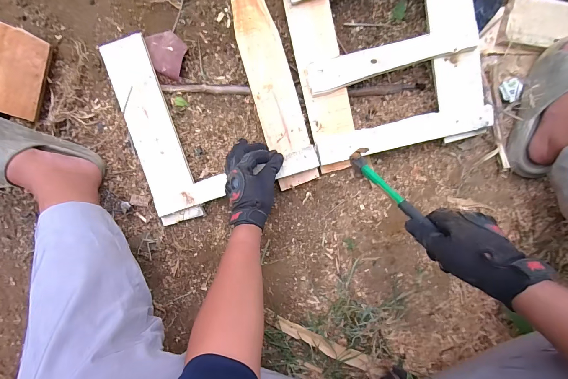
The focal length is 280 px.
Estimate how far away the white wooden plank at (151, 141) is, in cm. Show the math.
Endpoints: (118, 39), (183, 221)
Actual size: about 40.6 cm
Apparent size = sqrt((183 - 118)^2 + (221 - 39)^2) = 193 px
Distance = focal length * actual size / apparent size = 280 * 40.6 / 193 = 58.9 cm
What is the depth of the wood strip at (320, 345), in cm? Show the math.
Endpoints: (276, 323), (373, 367)
Actual size: about 19.9 cm
Apparent size = sqrt((373 - 276)^2 + (367 - 323)^2) = 107 px
Distance = focal length * actual size / apparent size = 280 * 19.9 / 107 = 52.1 cm
